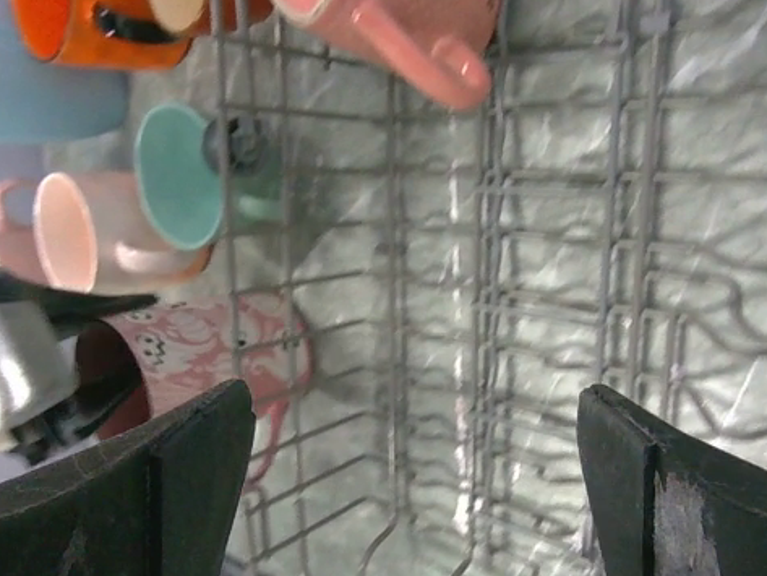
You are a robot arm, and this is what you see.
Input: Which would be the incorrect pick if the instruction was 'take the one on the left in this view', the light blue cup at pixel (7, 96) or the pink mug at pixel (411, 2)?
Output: The pink mug.
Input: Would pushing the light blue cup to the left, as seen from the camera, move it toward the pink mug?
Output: No.
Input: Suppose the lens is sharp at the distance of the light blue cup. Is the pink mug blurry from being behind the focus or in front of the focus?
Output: In front of the focus.
